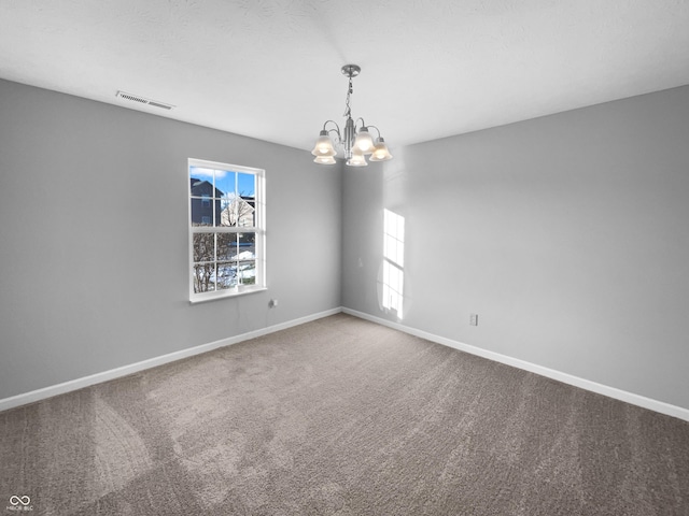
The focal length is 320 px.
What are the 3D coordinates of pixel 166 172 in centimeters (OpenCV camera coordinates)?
(-182, -87, 323)

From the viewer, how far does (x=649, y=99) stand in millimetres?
2549

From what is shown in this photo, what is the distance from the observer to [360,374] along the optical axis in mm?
3160

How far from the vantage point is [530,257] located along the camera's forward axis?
128 inches

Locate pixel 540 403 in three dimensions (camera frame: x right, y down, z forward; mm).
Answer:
(1653, 1227, 2666)

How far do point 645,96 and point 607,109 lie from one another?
237 millimetres

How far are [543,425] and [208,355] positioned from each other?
3248mm

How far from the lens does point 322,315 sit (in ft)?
16.3

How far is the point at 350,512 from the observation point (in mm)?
1630

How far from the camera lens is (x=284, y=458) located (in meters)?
2.01

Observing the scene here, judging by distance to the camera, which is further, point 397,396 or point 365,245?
point 365,245

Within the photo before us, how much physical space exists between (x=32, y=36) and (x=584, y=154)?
4.14m

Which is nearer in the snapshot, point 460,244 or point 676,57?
point 676,57

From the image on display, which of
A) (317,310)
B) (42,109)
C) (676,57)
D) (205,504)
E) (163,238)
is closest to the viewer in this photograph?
(205,504)

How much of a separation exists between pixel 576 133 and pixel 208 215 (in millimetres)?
3850

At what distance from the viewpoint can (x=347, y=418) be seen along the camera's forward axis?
244 centimetres

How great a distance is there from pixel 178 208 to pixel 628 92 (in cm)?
420

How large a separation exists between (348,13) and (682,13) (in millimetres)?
1720

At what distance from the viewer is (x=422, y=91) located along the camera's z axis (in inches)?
102

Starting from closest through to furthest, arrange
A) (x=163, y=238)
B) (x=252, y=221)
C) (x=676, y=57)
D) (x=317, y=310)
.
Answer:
1. (x=676, y=57)
2. (x=163, y=238)
3. (x=252, y=221)
4. (x=317, y=310)

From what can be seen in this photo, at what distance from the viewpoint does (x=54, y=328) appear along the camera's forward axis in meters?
2.68

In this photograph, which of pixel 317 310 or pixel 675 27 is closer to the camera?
pixel 675 27

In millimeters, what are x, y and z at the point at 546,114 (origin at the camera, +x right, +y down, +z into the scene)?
(1938, -1380, 3043)
